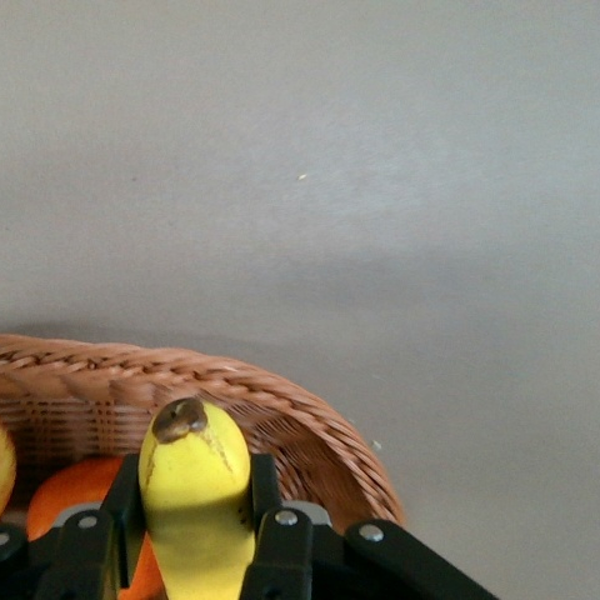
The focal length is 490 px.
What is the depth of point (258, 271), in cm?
29.0
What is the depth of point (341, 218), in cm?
29.7
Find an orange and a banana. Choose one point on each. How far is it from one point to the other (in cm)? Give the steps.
Orange: at (84, 481), depth ≈ 22.5 cm
Banana: at (195, 455), depth ≈ 12.6 cm
Difference across the image ≈ 7.4 cm
Depth difference = 22.5 - 12.6 = 9.9 cm
Straight-line distance = √(difference across the image² + depth difference²) = √(7.4² + 9.9²) = 12.4 cm
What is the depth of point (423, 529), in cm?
32.9
